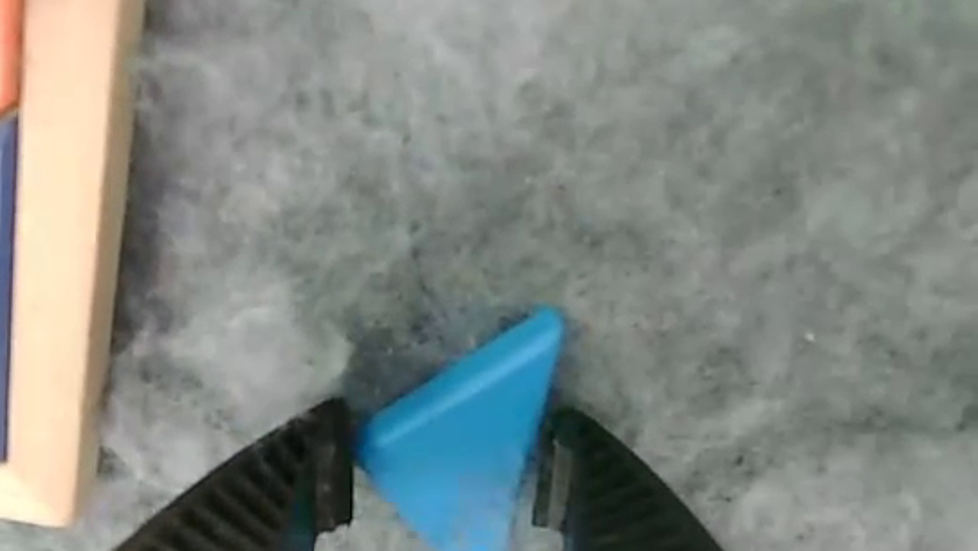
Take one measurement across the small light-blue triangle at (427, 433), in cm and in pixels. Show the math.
True size ≈ 2.3 cm
Endpoints: (370, 418), (528, 461)
Size in pixels = √((528 − 370)² + (461 − 418)²) = 164 px
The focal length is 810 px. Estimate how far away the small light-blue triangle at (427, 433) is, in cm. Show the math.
Depth = focal length × true size / size in pixels = 810 × 2.3 / 164 = 11.4 cm
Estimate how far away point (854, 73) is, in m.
0.095
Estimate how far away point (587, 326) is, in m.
0.111
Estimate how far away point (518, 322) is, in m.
0.111
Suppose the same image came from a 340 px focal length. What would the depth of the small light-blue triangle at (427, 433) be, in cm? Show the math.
Depth = focal length × true size / size in pixels = 340 × 2.3 / 164 = 4.8 cm
